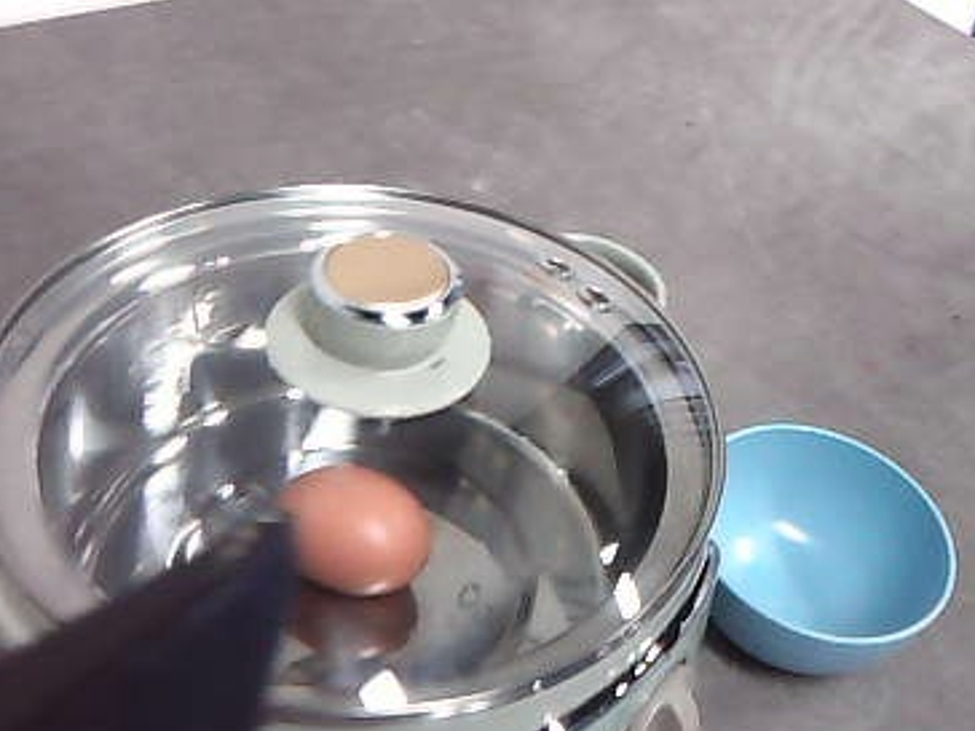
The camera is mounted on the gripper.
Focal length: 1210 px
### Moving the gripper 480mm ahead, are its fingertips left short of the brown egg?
no

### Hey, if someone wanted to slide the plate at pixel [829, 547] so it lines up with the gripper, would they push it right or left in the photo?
left

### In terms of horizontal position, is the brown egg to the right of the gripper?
no

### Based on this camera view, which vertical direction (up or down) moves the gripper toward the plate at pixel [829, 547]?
down

